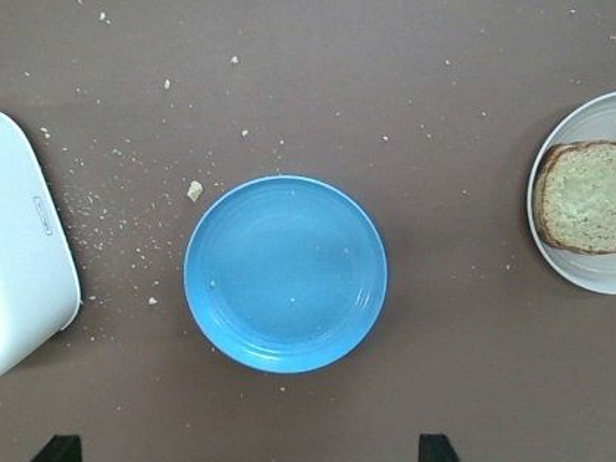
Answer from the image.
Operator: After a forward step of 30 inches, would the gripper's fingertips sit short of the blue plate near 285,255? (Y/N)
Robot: N
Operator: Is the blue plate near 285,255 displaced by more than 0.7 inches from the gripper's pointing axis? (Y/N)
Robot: N
